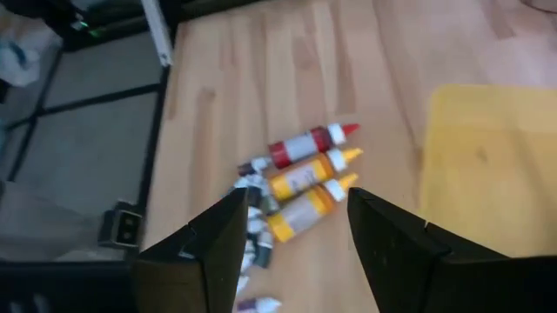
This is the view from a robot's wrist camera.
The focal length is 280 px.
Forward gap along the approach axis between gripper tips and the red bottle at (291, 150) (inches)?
9.5 inches
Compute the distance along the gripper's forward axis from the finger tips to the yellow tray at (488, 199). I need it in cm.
17.5 centimeters
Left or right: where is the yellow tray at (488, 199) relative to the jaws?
right
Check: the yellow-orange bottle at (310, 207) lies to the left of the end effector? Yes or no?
no
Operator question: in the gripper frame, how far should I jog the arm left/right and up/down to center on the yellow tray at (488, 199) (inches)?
right: 8.8 inches, then down: 3.9 inches
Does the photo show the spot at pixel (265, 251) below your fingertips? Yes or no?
yes
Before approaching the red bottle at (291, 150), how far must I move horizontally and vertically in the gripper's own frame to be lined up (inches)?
right: 0.3 inches, then down: 2.6 inches
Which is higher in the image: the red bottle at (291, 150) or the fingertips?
the red bottle at (291, 150)
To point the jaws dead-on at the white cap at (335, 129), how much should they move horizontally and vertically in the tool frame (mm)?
right: 64 millimeters, then down: 40 millimeters
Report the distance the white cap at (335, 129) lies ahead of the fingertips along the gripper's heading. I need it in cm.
25.2 centimeters
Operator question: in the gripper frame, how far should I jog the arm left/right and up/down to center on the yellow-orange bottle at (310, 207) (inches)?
right: 1.1 inches, then down: 4.5 inches
